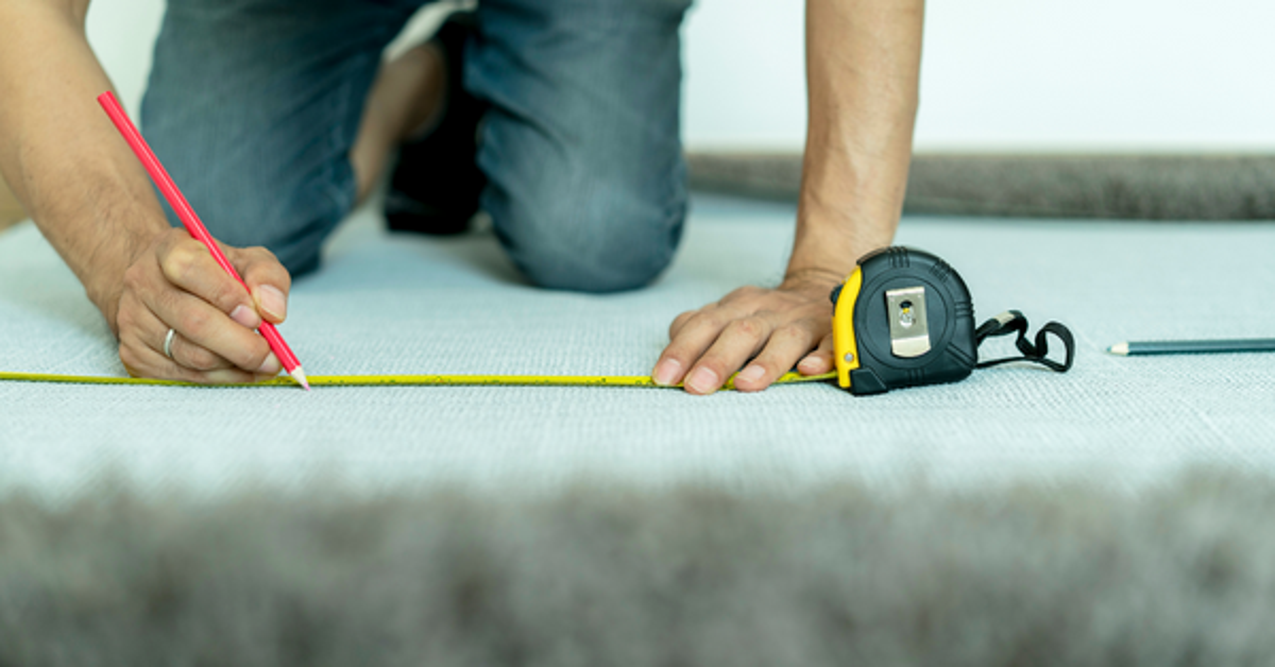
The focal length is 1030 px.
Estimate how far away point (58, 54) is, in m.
0.590
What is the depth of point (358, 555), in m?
0.365
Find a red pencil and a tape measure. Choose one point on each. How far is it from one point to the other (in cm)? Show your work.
Red pencil: pixel (194, 224), depth ≈ 50.2 cm
Tape measure: pixel (919, 326), depth ≈ 50.0 cm
Gap across the image ≈ 35.5 cm
Depth gap = 50.2 - 50.0 = 0.2 cm
Straight-line distance = √(gap across the image² + depth gap²) = √(35.5² + 0.2²) = 35.5 cm
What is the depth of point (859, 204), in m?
0.636
